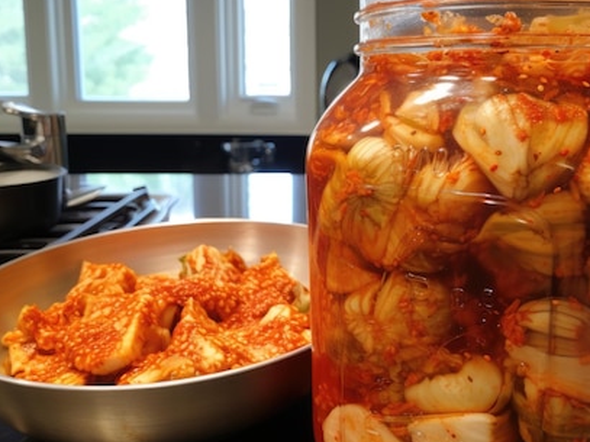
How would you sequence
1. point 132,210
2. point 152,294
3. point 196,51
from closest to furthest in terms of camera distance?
point 152,294
point 132,210
point 196,51

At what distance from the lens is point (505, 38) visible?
40 centimetres

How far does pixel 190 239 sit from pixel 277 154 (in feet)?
6.68

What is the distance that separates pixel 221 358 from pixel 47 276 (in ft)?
0.94

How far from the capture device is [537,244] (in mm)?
375

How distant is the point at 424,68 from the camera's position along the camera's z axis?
433 millimetres

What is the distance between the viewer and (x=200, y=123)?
9.63 feet

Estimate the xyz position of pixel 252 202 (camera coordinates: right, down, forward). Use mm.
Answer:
(-78, -35, 1484)

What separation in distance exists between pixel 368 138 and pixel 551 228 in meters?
0.11

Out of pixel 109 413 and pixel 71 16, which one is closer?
pixel 109 413

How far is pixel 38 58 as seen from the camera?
2951 mm

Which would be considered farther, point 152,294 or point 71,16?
point 71,16

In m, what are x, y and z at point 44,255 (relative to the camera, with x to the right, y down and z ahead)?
(-0.23, 0.03, 0.74)

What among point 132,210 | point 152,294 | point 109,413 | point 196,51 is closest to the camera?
point 109,413

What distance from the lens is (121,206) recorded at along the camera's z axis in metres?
1.25

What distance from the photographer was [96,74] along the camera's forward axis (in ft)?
9.90

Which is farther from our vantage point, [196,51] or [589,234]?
[196,51]

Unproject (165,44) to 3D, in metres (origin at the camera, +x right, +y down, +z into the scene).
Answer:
(-0.47, -0.65, 2.95)

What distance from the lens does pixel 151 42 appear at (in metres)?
2.97

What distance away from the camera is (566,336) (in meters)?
0.38

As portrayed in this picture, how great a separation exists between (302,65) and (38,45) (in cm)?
96

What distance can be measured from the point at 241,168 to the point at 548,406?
2338 millimetres

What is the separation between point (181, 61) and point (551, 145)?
2.70 meters
